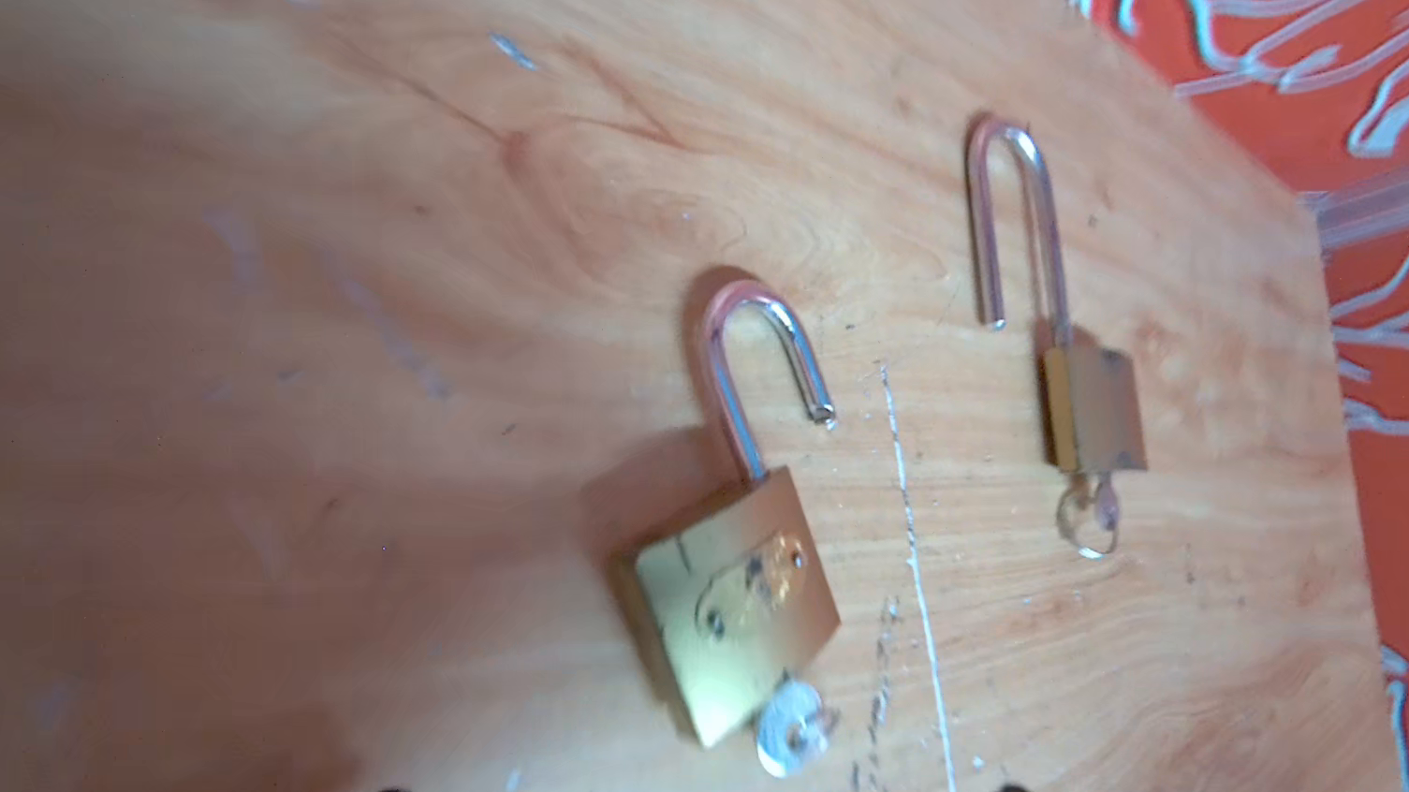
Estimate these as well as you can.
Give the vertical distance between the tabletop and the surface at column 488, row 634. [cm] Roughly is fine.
About 0 cm.
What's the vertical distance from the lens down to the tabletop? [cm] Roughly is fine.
About 12 cm.
